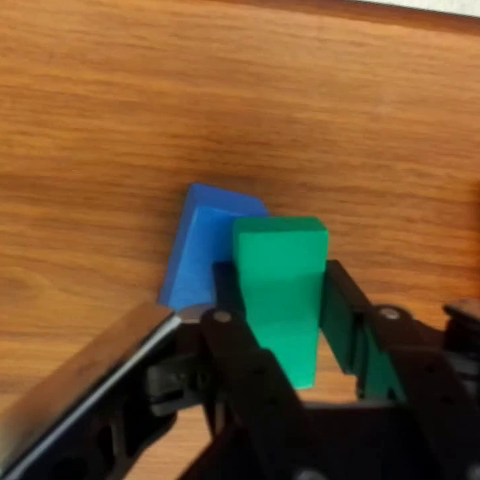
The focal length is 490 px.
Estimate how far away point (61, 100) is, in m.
0.186
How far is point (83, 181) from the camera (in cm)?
19.8
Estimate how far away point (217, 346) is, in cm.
11.1
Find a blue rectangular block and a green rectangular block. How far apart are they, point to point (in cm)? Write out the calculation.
Blue rectangular block: at (200, 251), depth ≈ 17.9 cm
Green rectangular block: at (281, 301), depth ≈ 16.7 cm
Difference in the image plane ≈ 3.2 cm
Depth difference = 17.9 - 16.7 = 1.2 cm
Total distance = sqrt(difference in the image plane^2 + depth difference^2) = sqrt(3.2^2 + 1.2^2) = 3.4 cm
